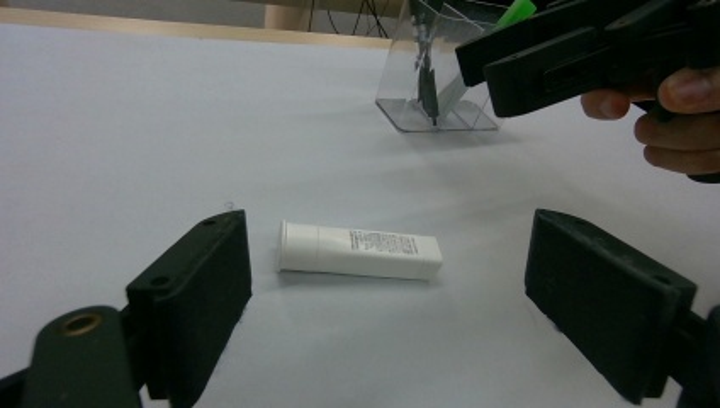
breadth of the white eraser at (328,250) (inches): 1
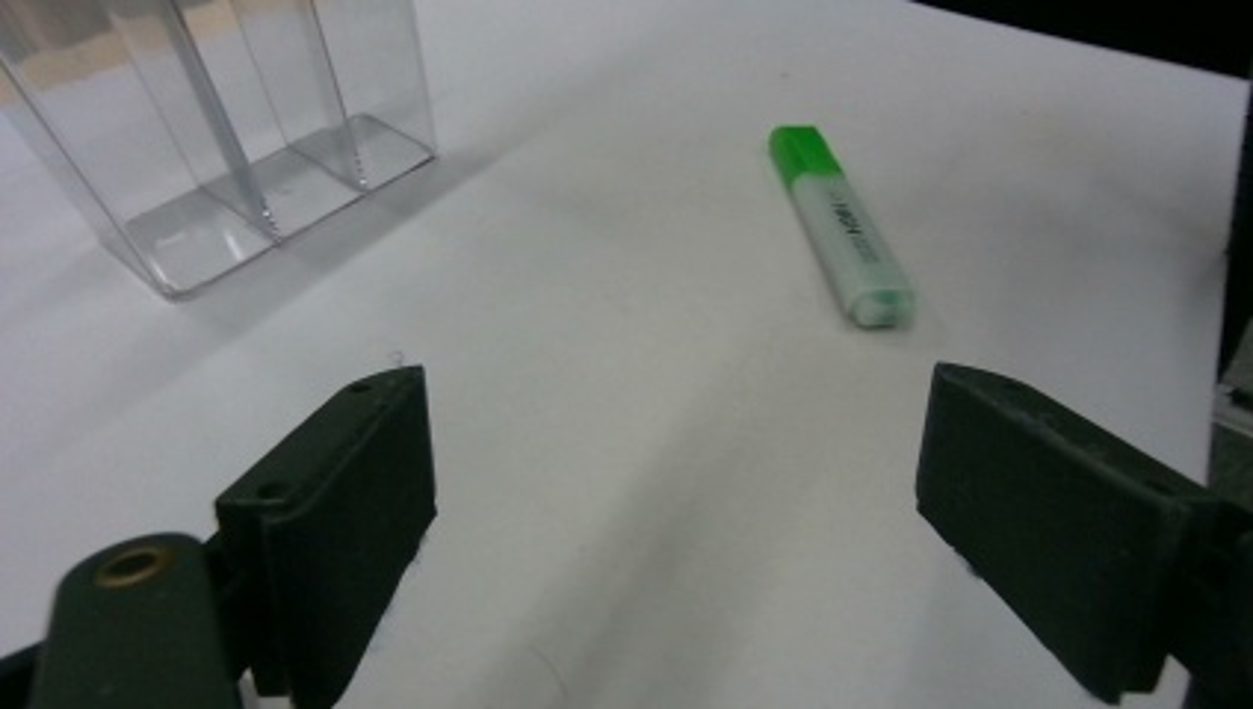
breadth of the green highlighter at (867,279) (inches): 1
